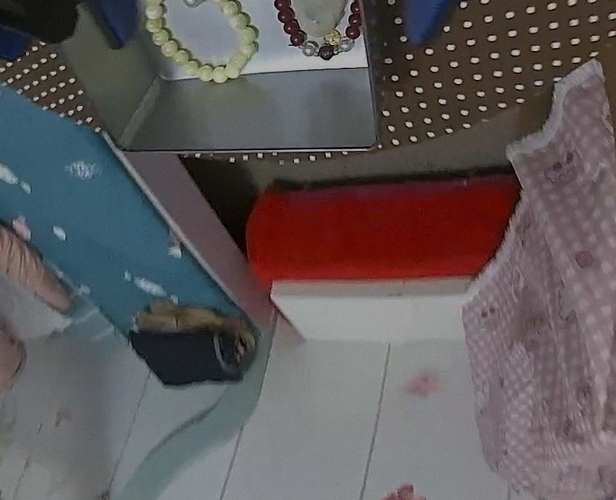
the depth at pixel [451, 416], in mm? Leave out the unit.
1249
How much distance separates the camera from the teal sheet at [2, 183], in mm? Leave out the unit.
1002
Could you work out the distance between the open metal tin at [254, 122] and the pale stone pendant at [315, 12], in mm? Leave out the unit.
66
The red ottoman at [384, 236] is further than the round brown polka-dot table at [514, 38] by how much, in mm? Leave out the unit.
995
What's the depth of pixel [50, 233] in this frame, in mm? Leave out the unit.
1166
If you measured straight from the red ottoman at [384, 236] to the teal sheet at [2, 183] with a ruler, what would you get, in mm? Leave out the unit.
989
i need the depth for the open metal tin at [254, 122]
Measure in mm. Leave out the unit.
236
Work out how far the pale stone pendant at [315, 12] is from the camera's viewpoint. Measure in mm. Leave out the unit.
218
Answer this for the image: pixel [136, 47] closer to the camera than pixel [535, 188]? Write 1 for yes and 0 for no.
1
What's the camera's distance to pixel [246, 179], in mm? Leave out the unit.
1491
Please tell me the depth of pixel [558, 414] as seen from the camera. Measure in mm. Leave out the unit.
622
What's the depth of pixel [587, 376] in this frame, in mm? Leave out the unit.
527
